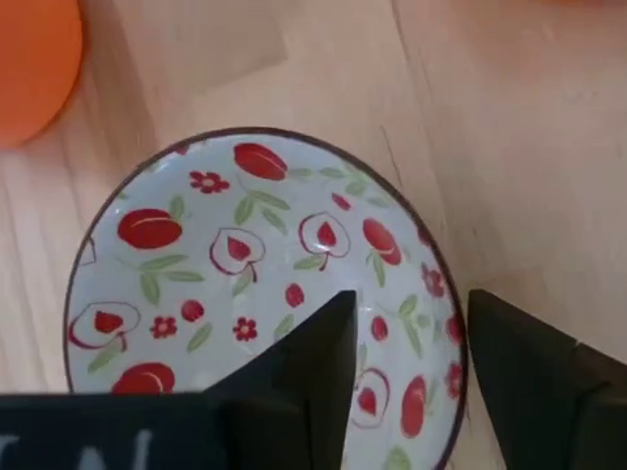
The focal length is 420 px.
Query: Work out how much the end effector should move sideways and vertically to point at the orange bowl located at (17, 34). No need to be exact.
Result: Slide 143 millimetres to the left and 74 millimetres up.
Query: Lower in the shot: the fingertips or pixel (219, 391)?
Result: Pixel (219, 391) is lower in the shot.
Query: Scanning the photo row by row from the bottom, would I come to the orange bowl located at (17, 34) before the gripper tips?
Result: No.
